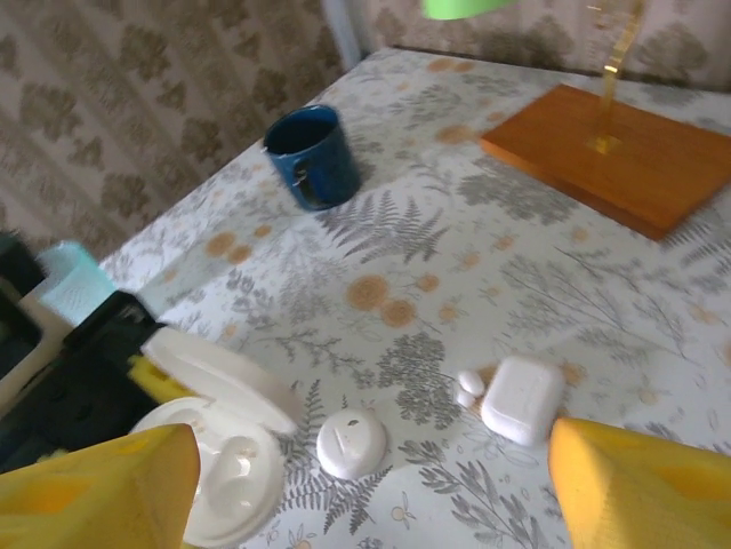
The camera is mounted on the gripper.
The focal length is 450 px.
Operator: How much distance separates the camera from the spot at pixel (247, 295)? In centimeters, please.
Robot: 46.1 cm or so.
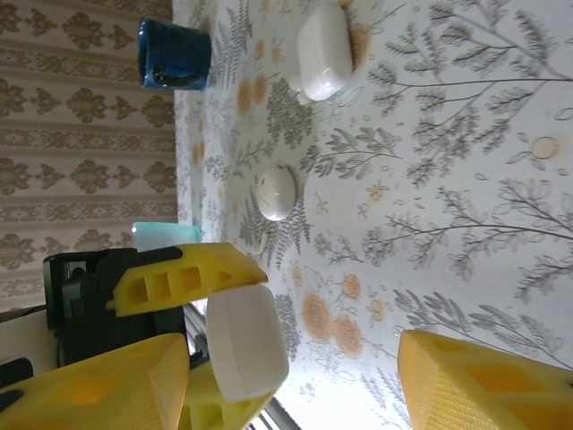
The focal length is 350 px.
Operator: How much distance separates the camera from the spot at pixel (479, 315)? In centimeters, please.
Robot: 16.5 cm or so.
